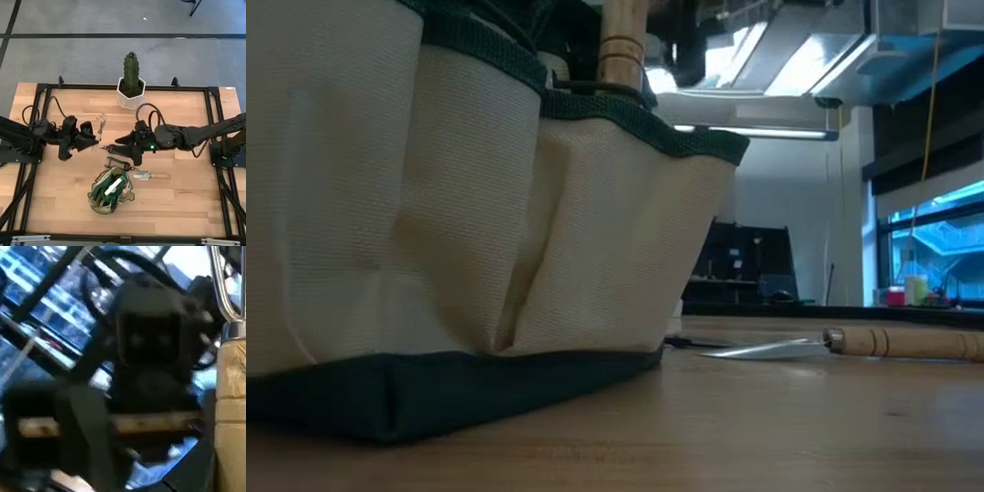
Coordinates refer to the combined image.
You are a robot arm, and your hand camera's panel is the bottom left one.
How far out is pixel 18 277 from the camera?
3.09 meters

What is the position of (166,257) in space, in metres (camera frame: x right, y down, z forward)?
(0.418, -1.042, 3.228)

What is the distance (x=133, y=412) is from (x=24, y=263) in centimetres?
309.8

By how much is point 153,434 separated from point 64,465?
6.0 centimetres

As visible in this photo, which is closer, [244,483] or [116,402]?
[244,483]

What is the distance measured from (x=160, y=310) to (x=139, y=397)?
60mm

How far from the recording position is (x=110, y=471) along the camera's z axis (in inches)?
7.10

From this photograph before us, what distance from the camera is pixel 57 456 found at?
23.9 centimetres

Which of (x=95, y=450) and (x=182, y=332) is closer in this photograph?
(x=95, y=450)

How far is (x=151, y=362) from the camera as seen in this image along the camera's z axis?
9.62 inches

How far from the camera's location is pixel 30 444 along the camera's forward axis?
0.24 meters

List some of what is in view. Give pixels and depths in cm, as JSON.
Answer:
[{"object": "fork", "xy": [243, 360], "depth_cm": 9.4}]

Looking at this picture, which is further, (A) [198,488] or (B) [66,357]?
(B) [66,357]

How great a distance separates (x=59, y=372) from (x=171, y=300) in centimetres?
101.9

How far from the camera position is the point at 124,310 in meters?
0.23

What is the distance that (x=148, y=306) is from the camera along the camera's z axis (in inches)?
9.14

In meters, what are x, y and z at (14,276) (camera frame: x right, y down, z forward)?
(-0.842, -0.736, 3.084)

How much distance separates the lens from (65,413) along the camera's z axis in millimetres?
213
